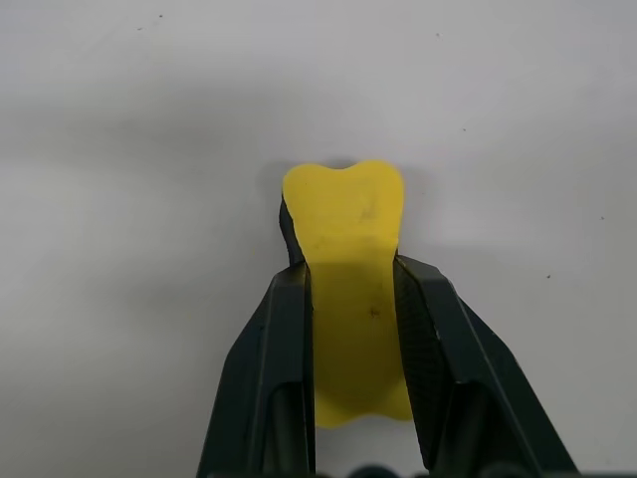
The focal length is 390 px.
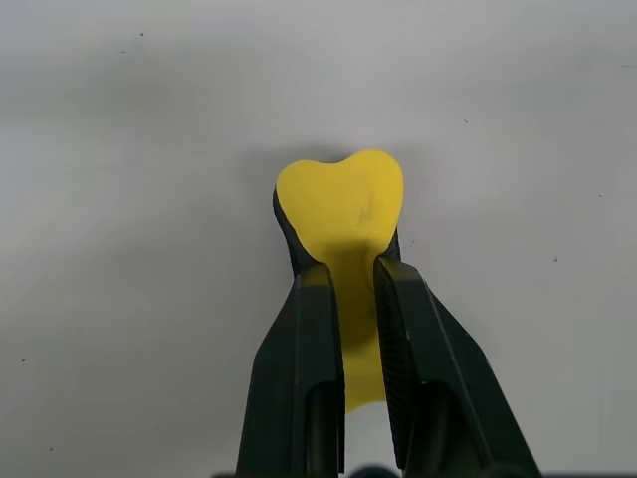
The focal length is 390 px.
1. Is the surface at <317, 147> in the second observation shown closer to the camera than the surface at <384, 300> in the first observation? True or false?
false
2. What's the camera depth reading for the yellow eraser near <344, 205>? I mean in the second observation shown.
10.1 centimetres
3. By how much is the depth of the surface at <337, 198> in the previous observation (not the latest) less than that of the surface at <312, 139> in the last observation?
2.1 centimetres
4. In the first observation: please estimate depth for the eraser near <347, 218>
9.6 centimetres
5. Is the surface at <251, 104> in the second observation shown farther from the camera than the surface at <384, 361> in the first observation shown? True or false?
true
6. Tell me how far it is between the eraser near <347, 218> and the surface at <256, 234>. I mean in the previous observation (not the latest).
2.9 centimetres
